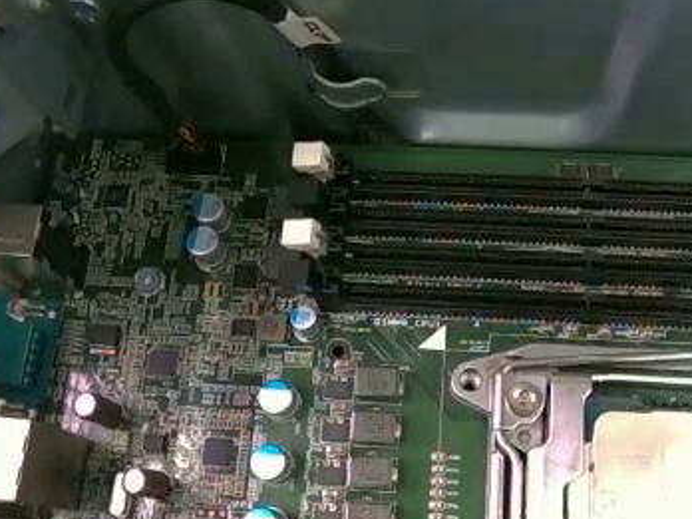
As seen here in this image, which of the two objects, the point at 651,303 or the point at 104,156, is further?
the point at 104,156

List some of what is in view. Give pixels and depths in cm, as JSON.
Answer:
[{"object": "small white tag", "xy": [305, 26], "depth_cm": 17.6}]

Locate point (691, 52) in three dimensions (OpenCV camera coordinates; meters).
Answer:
(0.075, -0.045, 0.168)

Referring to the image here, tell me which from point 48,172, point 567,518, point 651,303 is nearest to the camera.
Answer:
point 567,518

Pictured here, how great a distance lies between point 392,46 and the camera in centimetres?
18.0

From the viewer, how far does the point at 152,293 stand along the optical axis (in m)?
0.205

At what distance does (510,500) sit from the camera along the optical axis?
172mm

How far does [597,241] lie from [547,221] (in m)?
0.013

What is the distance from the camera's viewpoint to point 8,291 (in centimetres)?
20.1

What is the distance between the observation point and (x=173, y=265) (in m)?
0.208

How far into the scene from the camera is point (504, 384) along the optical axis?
0.182 metres

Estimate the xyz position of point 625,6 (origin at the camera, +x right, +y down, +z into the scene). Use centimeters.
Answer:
(5.7, -5.1, 15.9)

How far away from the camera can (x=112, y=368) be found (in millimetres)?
199

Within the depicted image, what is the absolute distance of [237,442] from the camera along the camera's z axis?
18.9 cm

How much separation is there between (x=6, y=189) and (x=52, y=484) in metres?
0.073

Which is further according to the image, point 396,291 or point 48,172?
point 48,172

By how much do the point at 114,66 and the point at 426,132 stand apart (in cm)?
7.9

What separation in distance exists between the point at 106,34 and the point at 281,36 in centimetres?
3.6
